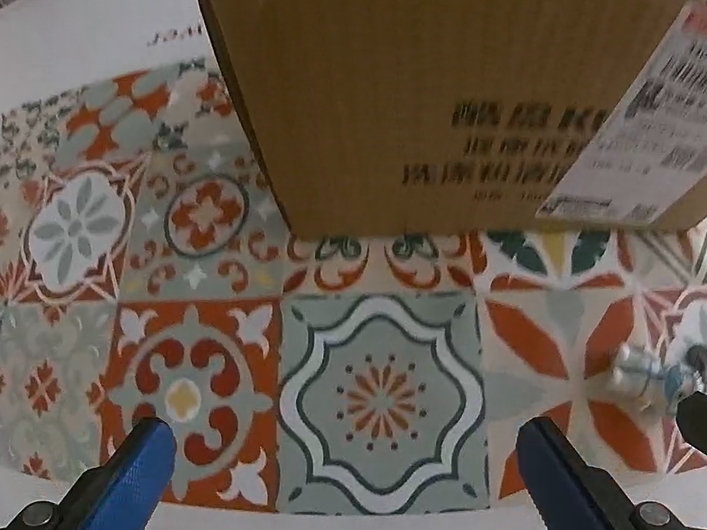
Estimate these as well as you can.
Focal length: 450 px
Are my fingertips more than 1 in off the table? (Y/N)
Y
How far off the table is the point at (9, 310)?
It's 0.0 in up.
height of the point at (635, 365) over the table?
Its height is 0.6 in.
